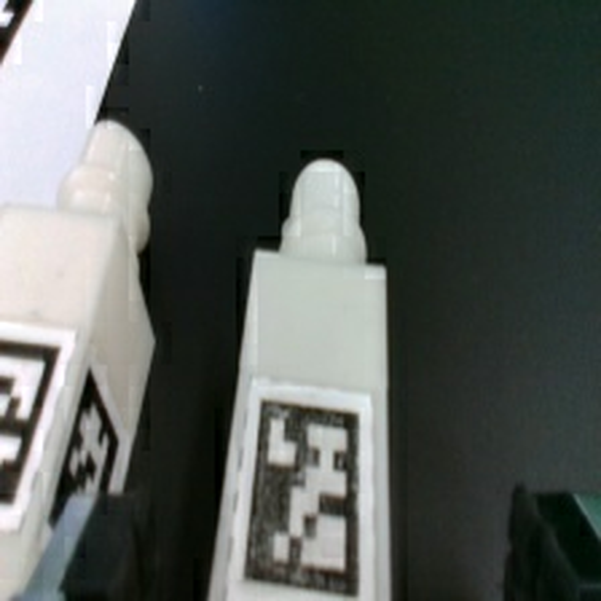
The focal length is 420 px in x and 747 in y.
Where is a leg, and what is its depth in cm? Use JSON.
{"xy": [317, 350], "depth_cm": 8.8}
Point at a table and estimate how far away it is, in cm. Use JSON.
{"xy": [484, 162], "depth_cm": 15.3}
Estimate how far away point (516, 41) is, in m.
0.18
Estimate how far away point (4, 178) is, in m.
0.15
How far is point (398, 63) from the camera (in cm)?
17.5
